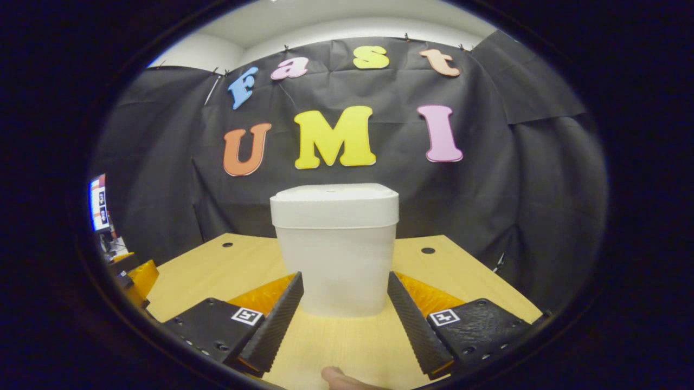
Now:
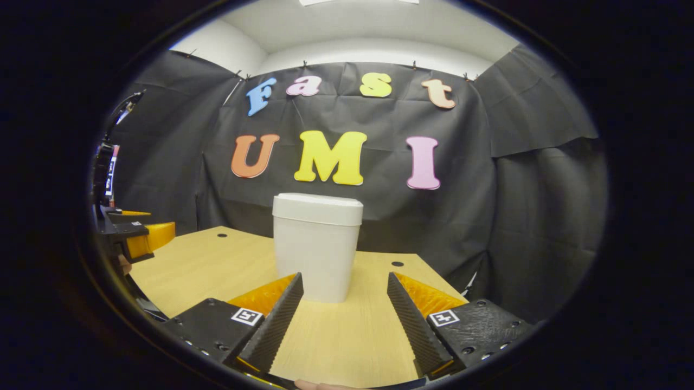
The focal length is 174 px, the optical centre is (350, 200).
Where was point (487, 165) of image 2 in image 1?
[505, 133]
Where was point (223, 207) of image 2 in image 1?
[224, 211]
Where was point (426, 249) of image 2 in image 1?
[455, 228]
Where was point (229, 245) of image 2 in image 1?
[237, 255]
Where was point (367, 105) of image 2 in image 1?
[365, 78]
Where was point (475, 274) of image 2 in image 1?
[504, 252]
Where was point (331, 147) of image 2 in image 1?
[332, 126]
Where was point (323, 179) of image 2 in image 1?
[329, 163]
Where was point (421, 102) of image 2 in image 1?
[424, 70]
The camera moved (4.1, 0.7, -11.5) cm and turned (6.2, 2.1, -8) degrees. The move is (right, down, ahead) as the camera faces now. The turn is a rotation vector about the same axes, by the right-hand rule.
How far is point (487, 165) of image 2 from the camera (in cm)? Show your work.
Same point in image 1: (505, 133)
Lens distortion: too large to triangulate
Depth ≈ 70.1 cm
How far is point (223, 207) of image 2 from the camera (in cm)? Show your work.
Same point in image 1: (224, 211)
Lens distortion: too large to triangulate
Depth ≈ 85.7 cm
